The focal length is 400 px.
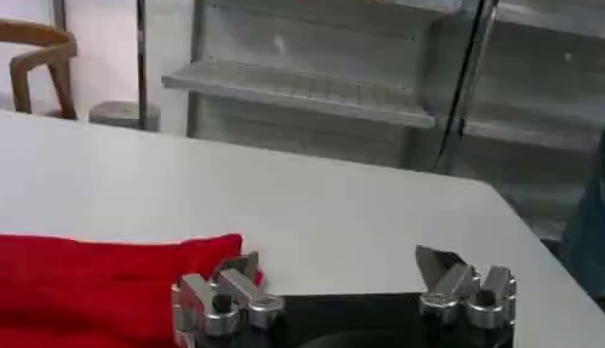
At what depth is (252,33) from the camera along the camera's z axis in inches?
62.46

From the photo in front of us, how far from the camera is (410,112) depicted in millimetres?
1339

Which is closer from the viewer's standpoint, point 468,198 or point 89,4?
point 468,198

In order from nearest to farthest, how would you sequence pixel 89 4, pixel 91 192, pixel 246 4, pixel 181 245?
pixel 181 245 → pixel 91 192 → pixel 246 4 → pixel 89 4

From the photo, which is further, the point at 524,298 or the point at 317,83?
the point at 317,83

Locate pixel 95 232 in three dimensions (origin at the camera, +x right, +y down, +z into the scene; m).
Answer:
(-0.195, 0.055, 0.392)

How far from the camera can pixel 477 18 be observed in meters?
1.068

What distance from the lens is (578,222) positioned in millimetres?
1244

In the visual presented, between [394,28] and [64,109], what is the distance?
133.1 cm

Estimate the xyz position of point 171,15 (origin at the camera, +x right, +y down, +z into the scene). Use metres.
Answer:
(-0.430, -0.524, 1.356)

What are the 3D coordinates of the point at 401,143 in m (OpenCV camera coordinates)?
(0.415, -0.126, 1.648)

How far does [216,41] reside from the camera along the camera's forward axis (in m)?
1.623

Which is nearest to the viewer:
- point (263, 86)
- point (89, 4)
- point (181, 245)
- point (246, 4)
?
point (181, 245)

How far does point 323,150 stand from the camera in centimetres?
170.0

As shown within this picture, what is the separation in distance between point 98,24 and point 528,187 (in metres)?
2.019

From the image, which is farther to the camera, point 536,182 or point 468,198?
point 536,182

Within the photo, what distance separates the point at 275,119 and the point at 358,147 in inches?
14.21

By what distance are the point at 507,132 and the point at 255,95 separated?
2.720 feet

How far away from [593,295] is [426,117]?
794 millimetres

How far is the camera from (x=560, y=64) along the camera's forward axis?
1.447 meters

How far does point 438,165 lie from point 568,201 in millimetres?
805

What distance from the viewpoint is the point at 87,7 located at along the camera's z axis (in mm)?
1857

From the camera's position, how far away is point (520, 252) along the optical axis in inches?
17.69
